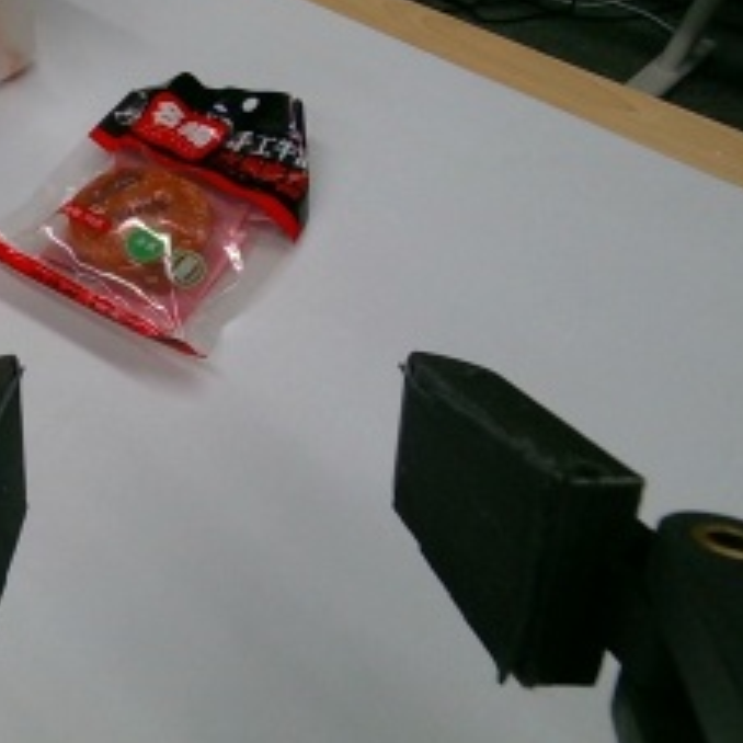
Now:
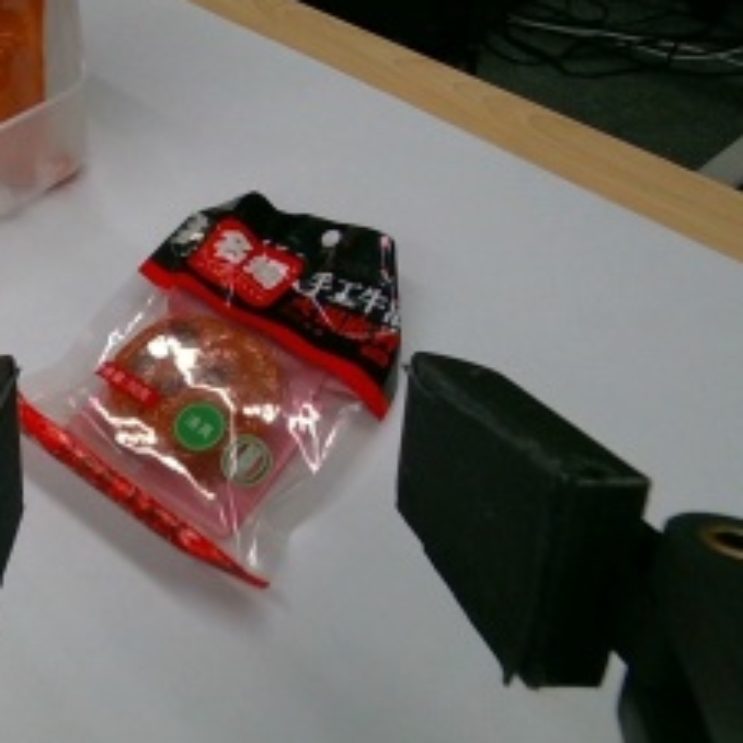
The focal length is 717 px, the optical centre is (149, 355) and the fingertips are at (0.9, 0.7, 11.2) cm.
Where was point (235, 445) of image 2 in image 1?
[174, 257]
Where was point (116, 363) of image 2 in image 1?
[74, 203]
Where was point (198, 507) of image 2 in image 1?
[149, 309]
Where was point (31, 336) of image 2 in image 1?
out of view
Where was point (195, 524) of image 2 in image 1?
[147, 318]
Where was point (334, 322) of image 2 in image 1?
[254, 169]
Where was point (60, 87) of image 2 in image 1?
out of view
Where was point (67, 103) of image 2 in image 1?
[11, 1]
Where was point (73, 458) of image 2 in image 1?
[43, 276]
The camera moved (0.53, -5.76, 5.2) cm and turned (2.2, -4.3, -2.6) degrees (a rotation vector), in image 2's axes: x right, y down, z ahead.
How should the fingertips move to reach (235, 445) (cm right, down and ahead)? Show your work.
Same point in image 1: (174, 257)
Lens distortion: small
Without the rotation = (174, 257) rotated by (-2.2, 4.3, 2.6) degrees = (232, 287)
Shift in y = 287 - 445 = -158 px
Pixels from centre = 287 - 355 = -68 px
Depth = (focal length * move down - pixels from centre * move ahead) / shift = (717 * (-5.76) - (-68) * 5.2) / (-158) = (-4129.92 - (-353.6)) / (-158) = -3776.32 / (-158) = 23.9 cm
Right of the camera = (x - centre x) * depth / focal length = (235 - 149) * 23.9 / 717 = 2.9 cm
Down from the camera = (y - centre y) * depth / focal length = (445 - 355) * 23.9 / 717 = 3.0 cm
Offset = (right, down, depth) - fingertips = (2.9, 3.0, 23.9) - (0.9, 0.7, 11.2) = (2.0, 2.3, 12.7) cm
Would closing now pinch that exact spot? no
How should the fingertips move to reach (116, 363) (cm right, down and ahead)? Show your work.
Same point in image 1: (74, 203)
Lens distortion: small
Without the rotation = (74, 203) rotated by (-2.2, 4.3, 2.6) degrees = (135, 230)
Shift in y = 230 - 363 = -133 px
Pixels from centre = 230 - 355 = -125 px
Depth = (focal length * move down - pixels from centre * move ahead) / shift = (717 * (-5.76) - (-125) * 5.2) / (-133) = (-4129.92 - (-650)) / (-133) = -3479.92 / (-133) = 26.2 cm
Right of the camera = (x - centre x) * depth / focal length = (116 - 149) * 26.2 / 717 = -1.2 cm
Down from the camera = (y - centre y) * depth / focal length = (363 - 355) * 26.2 / 717 = 0.3 cm
Offset = (right, down, depth) - fingertips = (-1.2, 0.3, 26.2) - (0.9, 0.7, 11.2) = (-2.1, -0.4, 15.0) cm
Would closing now pinch that exact spot? no
